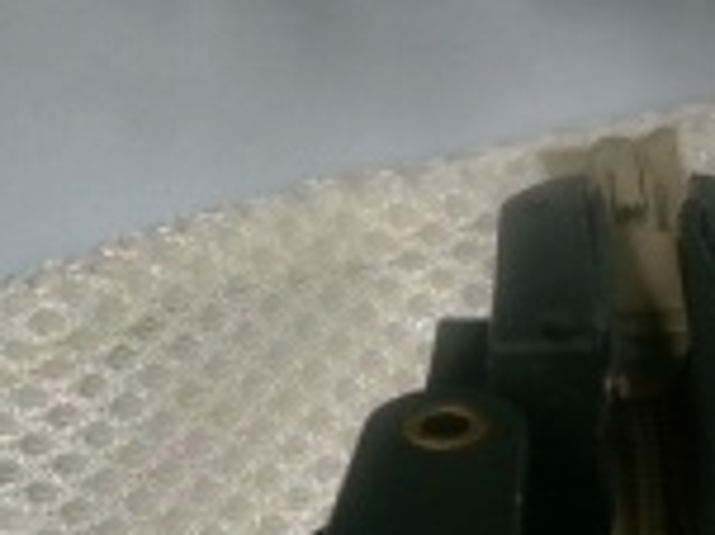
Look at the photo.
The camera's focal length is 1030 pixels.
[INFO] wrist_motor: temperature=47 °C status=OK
What's the camera's distance to the point at (632,168)?
Answer: 9.8 cm
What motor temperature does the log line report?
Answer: 47 °C
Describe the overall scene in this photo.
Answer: A pale, off-white textured material with a honeycomb-like pattern stretches across the view, with a plain blurry grey area beyond it. At the lower right are black mechanical parts, one with a brass-coloured ring around a hole, and a tan strip runs between the dark parts at the right.
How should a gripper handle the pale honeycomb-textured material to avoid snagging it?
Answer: Gently, without sharp edges or tugging
What's the range from the camera to the point at (641,286)?
Answer: 8.8 cm
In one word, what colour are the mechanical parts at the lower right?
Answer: Black
Report the depth value at the point at (333,21).
Answer: 13.9 cm
